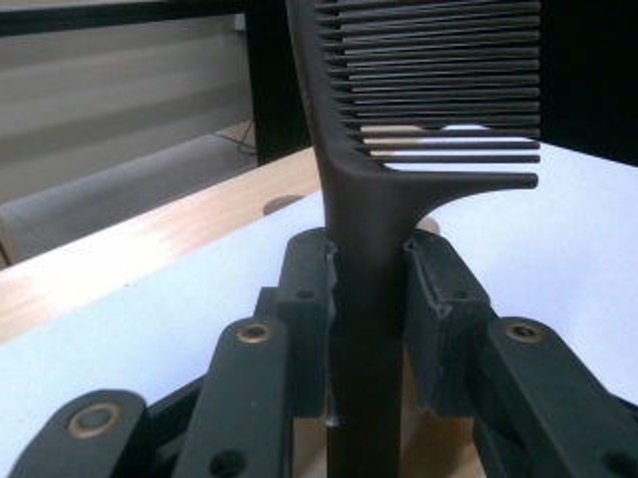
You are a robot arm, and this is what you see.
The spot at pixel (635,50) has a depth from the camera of 61.4 centimeters.
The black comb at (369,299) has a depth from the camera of 9.5 centimeters.
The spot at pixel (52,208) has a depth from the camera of 159.6 centimeters.
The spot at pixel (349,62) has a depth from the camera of 9.4 centimeters.
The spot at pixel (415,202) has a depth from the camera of 9.2 centimeters.
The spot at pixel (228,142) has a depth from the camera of 215.5 centimeters.
